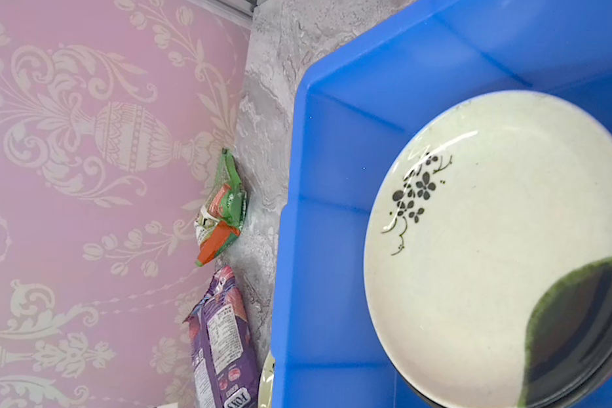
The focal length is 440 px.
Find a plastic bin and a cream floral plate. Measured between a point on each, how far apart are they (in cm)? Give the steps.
Plastic bin: at (331, 306), depth ≈ 28.3 cm
Cream floral plate: at (494, 251), depth ≈ 23.7 cm
Gap across the image ≈ 9.1 cm
Depth gap = 28.3 − 23.7 = 4.6 cm
Straight-line distance = √(gap across the image² + depth gap²) = √(9.1² + 4.6²) = 10.2 cm
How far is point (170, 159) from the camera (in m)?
0.61
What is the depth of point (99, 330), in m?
0.59
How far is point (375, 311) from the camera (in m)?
0.28
